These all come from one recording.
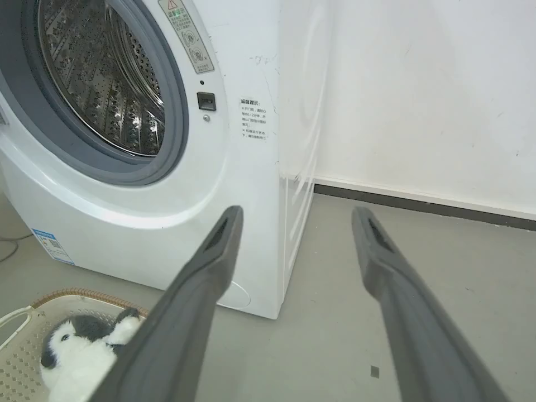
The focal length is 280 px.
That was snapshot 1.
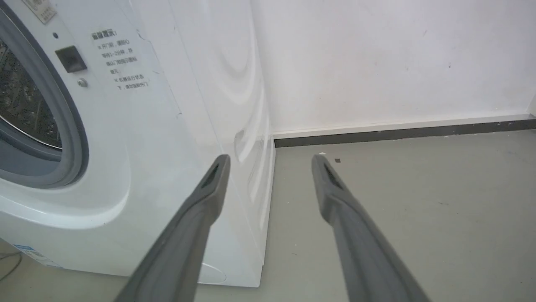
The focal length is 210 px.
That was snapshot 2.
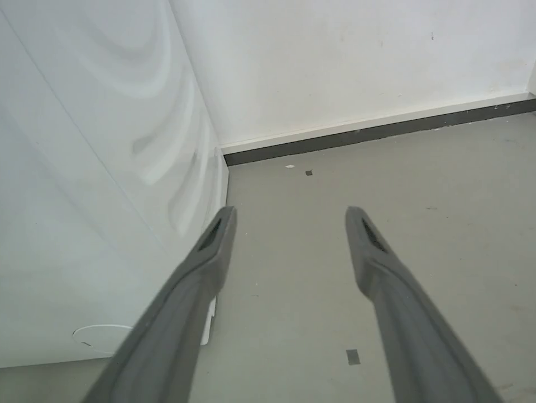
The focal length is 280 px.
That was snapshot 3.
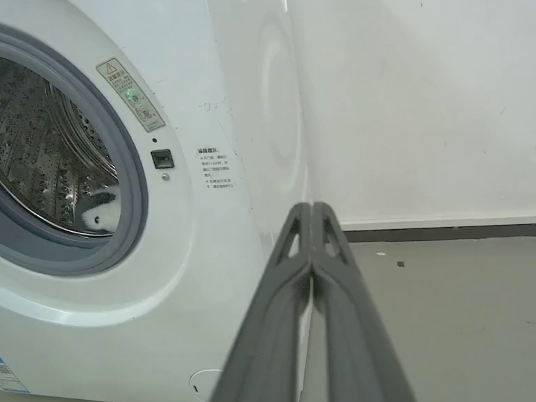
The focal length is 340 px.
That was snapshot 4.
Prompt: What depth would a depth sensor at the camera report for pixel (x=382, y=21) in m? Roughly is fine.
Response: 0.70m

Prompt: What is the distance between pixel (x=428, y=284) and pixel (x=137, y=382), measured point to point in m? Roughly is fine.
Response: 0.64m

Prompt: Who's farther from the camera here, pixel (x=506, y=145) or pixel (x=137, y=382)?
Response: Pixel (x=506, y=145)

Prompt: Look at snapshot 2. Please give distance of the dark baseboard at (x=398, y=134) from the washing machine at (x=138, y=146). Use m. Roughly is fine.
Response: 0.79m

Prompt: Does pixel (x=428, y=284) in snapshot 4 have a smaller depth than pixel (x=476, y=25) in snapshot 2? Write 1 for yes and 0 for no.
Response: 0

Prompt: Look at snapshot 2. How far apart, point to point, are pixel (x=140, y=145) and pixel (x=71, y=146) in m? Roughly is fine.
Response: 0.12m

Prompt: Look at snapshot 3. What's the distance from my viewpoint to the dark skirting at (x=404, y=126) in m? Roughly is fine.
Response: 0.74m

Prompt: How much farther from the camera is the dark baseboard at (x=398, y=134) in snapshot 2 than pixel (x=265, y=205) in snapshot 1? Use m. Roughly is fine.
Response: 0.32m

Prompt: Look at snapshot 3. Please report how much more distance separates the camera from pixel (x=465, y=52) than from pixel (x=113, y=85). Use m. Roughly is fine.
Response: 0.32m

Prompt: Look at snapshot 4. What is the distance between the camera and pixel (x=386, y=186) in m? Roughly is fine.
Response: 0.88m

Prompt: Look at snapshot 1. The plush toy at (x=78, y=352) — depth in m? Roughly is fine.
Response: 0.46m

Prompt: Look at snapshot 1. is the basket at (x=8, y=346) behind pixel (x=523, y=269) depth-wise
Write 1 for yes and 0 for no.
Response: 0

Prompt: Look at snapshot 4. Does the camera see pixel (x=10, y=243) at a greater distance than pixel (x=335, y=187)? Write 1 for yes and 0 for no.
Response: 0

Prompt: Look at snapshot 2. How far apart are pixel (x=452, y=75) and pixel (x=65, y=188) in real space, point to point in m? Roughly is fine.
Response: 0.97m

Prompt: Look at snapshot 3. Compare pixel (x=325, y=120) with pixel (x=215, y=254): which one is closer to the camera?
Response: Pixel (x=215, y=254)

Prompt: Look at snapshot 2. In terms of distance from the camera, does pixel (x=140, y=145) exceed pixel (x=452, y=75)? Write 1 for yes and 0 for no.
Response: 0

